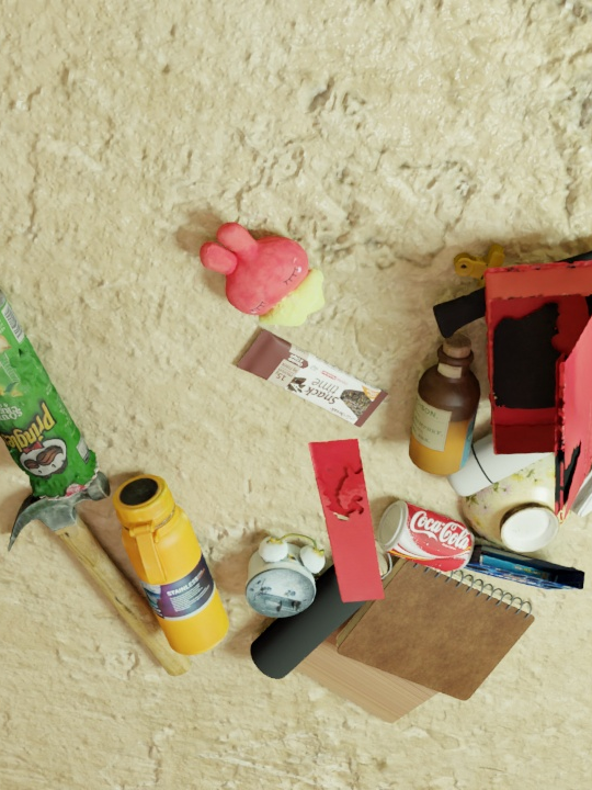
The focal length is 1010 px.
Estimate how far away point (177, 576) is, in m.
1.11
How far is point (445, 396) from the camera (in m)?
1.05
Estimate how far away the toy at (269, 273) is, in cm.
97.2
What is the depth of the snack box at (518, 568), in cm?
125.1
